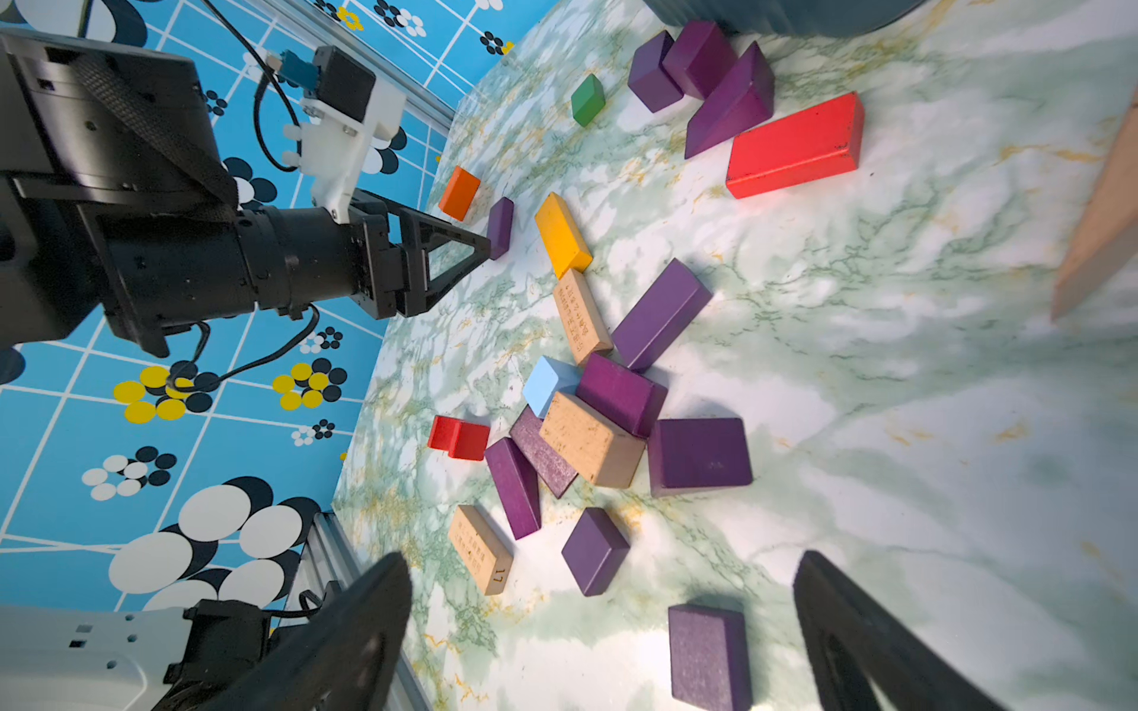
> Teleop here, how wide is the purple brick at pixel (677, 297) so I can set the jaws, in millimeters? Just the number.
30
> Teleop here, how wide is the tan block at pixel (582, 435) so I can set the jaws, in millimeters? Just the number.
32
> Teleop here, how wide is the red block at pixel (808, 146) so I can set the jaws, in millimeters? Just the number.
33
> Which is at a greater distance from the camera, the small green cube or the red block at pixel (808, 146)?
small green cube
> how far is it the red block at pixel (808, 146) to the tan block at pixel (582, 435)
I need it in millimeters. Just the number.
173
